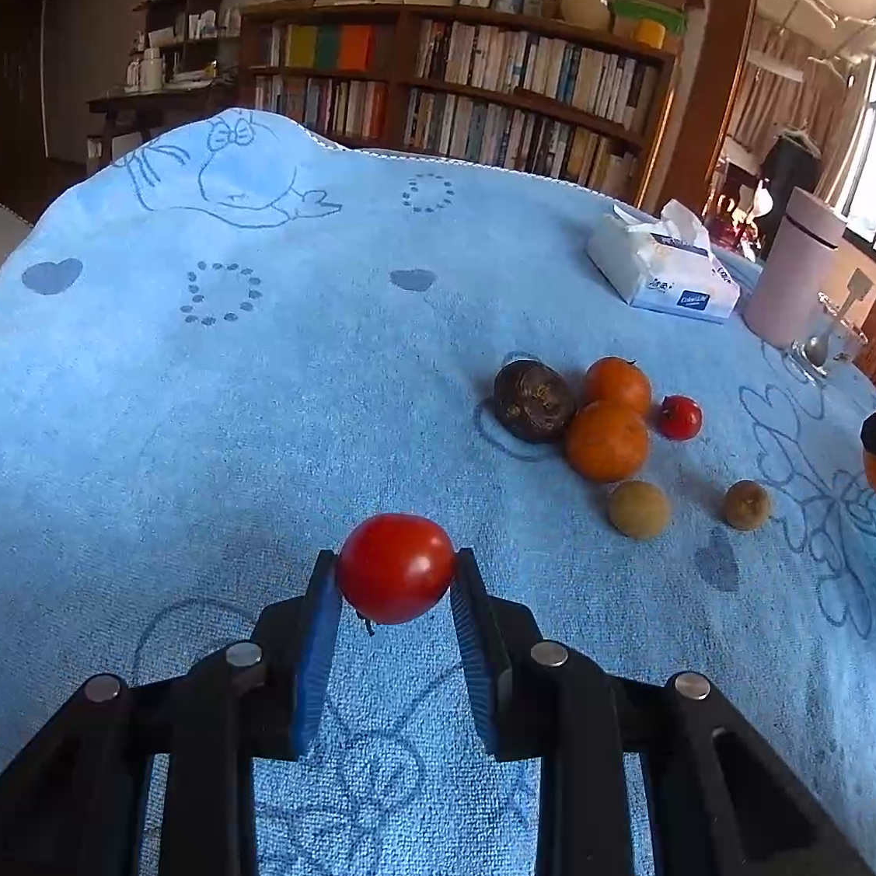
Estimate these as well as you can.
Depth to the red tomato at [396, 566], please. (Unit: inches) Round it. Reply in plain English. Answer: The z-distance from the camera to the red tomato at [396, 566] is 4 in.
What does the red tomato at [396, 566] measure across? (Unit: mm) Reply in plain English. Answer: For the red tomato at [396, 566], the width is 28 mm.
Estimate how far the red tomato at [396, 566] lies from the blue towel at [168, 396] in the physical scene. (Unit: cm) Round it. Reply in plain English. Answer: The straight-line distance between the blue towel at [168, 396] and the red tomato at [396, 566] is 15 cm.
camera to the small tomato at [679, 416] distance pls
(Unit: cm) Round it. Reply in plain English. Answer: From where the picture was taken, the small tomato at [679, 416] is about 23 cm away.
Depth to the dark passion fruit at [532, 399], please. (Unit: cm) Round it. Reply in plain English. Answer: The dark passion fruit at [532, 399] is at a depth of 22 cm.
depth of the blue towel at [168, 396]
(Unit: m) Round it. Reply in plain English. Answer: From the viewpoint of this photo, the blue towel at [168, 396] is 0.20 m away.
